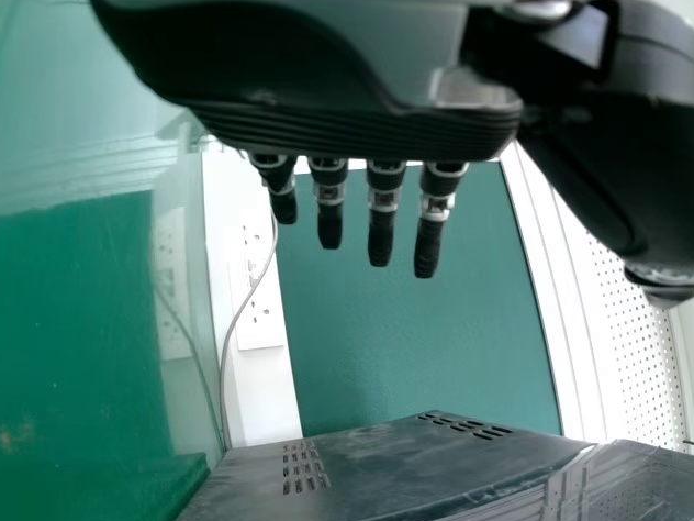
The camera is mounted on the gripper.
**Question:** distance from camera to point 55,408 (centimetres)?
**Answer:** Estimated at 14.8 centimetres.

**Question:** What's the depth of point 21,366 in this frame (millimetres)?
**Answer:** I'd estimate 130 millimetres.

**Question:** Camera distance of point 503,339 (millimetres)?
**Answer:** 636 millimetres or so.

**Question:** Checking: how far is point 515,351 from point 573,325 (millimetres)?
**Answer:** About 122 millimetres, straight-line.

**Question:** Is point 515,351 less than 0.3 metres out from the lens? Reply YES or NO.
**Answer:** NO

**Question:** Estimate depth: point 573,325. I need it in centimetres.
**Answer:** Maybe 65.6 centimetres.

